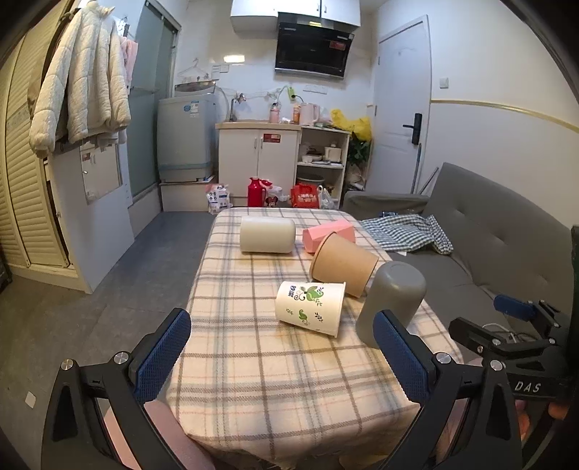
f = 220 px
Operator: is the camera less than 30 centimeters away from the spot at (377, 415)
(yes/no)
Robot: yes
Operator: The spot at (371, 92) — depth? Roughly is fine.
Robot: 185 centimeters from the camera.
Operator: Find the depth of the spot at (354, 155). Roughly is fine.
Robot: Looks like 200 centimeters.
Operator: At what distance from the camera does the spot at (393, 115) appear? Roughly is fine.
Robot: Maybe 156 centimeters.
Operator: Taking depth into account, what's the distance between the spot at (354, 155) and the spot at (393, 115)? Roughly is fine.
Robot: It comes to 58 centimeters.
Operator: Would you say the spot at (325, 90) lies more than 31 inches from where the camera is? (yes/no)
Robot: yes
